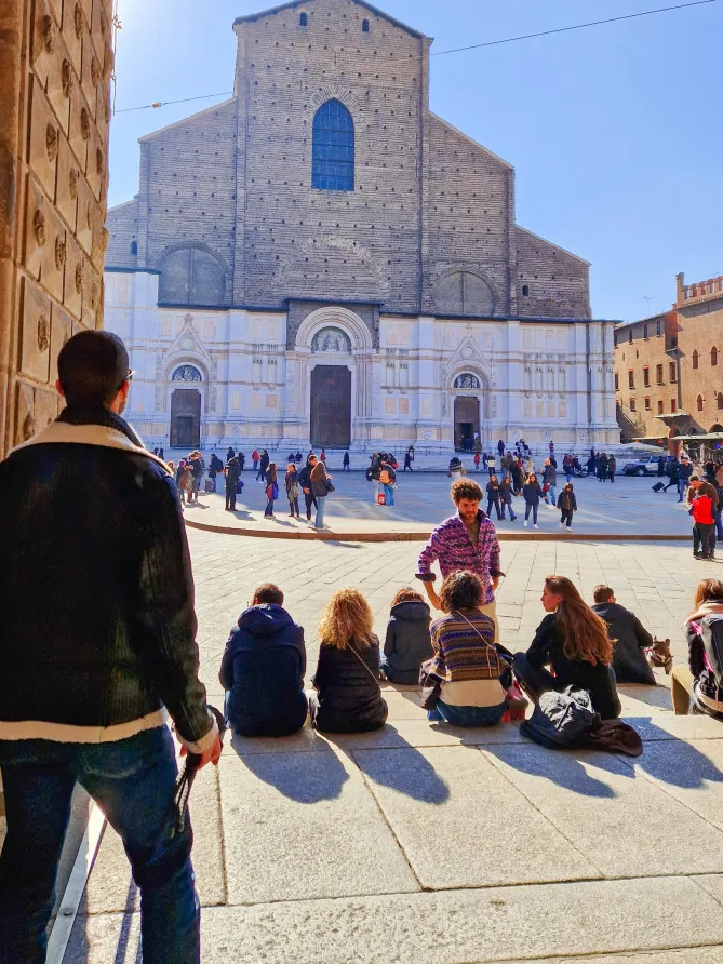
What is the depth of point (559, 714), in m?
3.375
